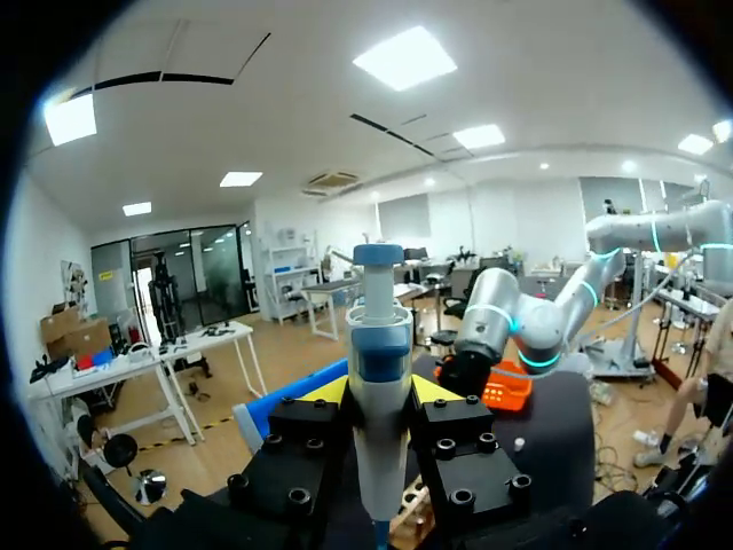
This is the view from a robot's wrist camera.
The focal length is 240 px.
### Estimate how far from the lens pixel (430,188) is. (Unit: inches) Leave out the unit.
202.2

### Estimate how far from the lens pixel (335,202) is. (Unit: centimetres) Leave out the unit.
571.6

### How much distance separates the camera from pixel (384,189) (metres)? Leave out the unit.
5.016

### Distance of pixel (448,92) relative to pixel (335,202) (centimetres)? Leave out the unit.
444.8

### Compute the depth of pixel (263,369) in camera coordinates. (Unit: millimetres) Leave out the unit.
2563

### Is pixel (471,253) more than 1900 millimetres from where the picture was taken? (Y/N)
Y

